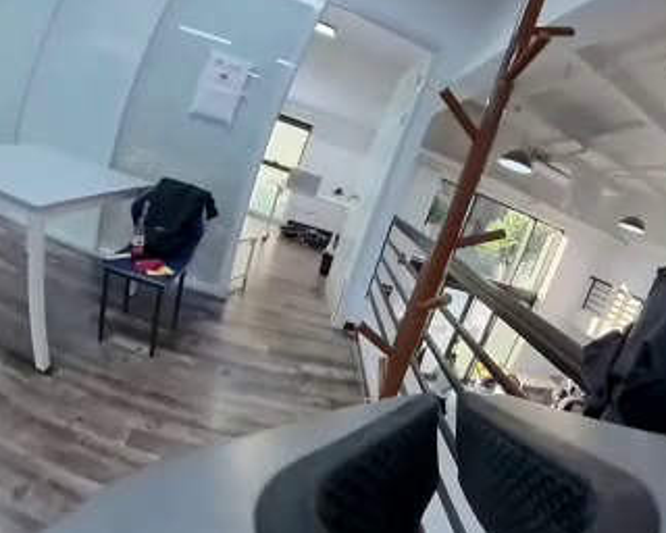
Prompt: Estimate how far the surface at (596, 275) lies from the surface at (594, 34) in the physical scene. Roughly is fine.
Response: 5205 millimeters

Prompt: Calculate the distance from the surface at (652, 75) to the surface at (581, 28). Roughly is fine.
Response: 2493 millimeters

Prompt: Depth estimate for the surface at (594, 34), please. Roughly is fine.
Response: 780 millimeters

